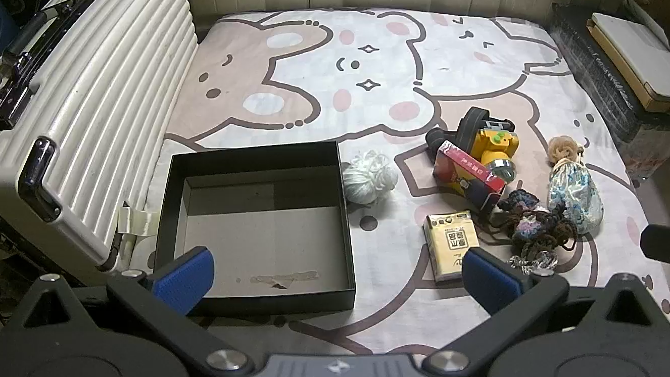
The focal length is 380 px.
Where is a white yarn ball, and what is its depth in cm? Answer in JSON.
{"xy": [370, 176], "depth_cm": 43.4}
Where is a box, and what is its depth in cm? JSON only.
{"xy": [267, 209], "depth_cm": 45.2}
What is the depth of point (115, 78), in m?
0.399
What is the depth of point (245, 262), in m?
0.411
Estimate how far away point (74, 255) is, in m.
0.343
